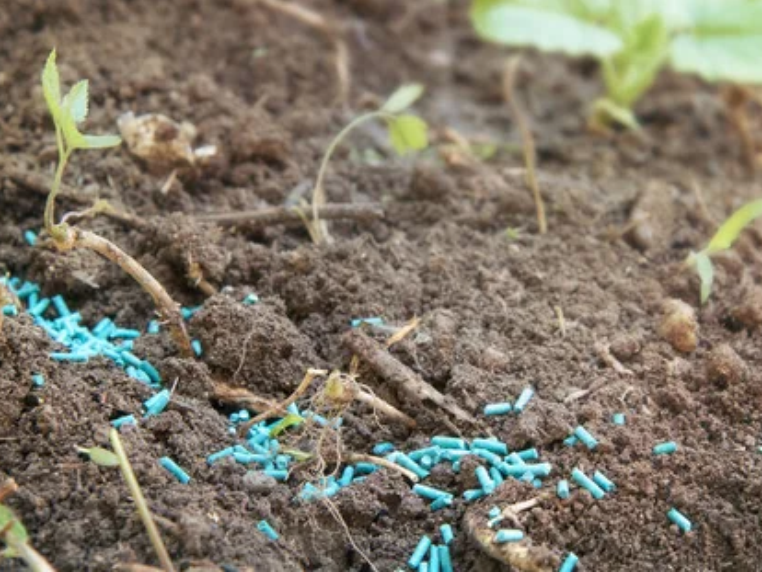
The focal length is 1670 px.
lens-to-green leaf located at (750, 34) distance = 58cm
spatial distance the point at (153, 133) to the green leaf located at (750, 34) = 21cm
sensor-to-plant stem located at (525, 138) distance = 55cm
